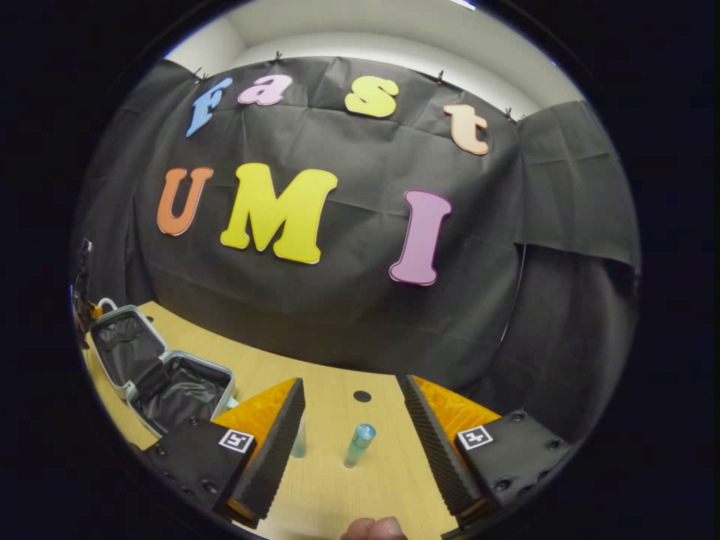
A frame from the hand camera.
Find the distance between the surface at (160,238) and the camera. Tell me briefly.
Looks like 753 millimeters.
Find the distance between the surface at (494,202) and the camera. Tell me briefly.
Looks like 795 millimeters.
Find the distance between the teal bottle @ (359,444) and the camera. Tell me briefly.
Looks like 319 millimeters.
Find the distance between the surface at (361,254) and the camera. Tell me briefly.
Looks like 768 millimeters.
